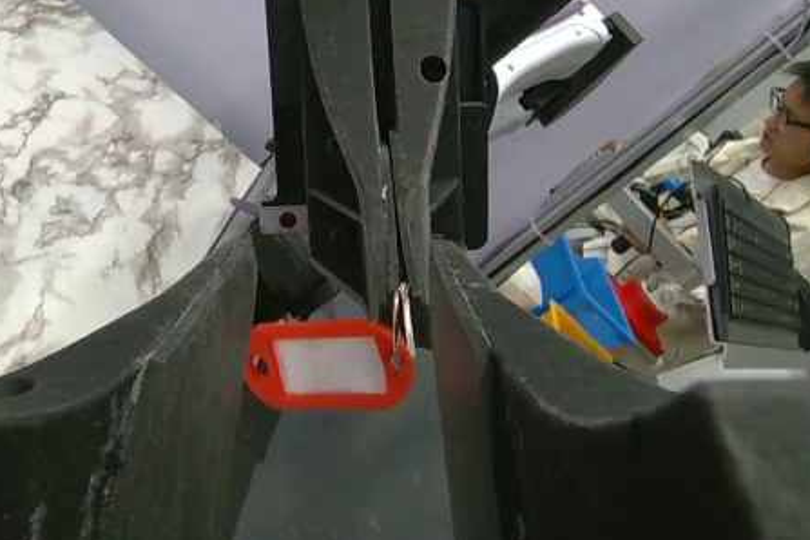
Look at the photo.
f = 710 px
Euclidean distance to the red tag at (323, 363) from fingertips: 0.04 meters.
